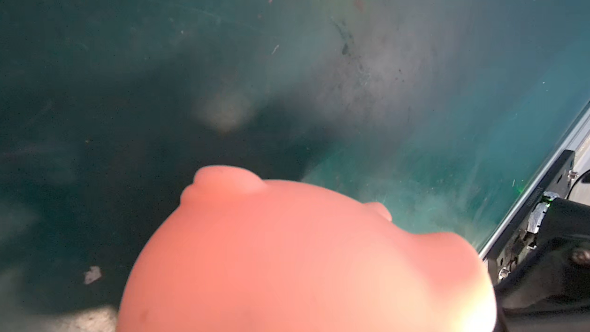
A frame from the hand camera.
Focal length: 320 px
Prompt: For pointing straight at the peach piggy bank, is the needed shift up or down in the camera frame?
A) down
B) up
Response: B) up

Prompt: teleop check: sideways distance from claw to the peach piggy bank in cm?
Response: 0.4 cm right.

